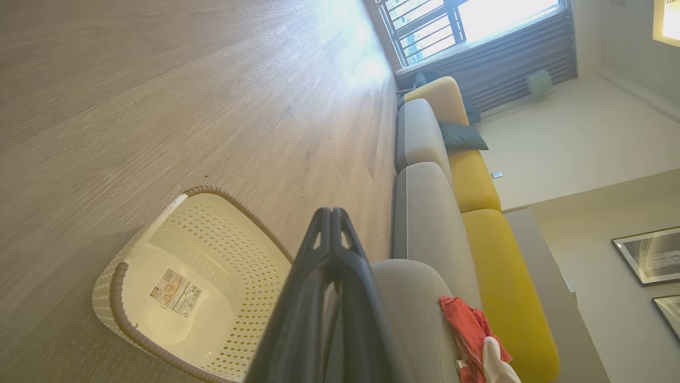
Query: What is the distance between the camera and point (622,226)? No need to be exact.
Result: About 7 ft.
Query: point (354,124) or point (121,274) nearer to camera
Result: Point (121,274).
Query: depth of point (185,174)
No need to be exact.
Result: About 2 ft.
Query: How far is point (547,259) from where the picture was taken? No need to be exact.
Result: About 6 ft.
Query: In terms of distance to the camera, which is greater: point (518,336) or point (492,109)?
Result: Point (492,109).
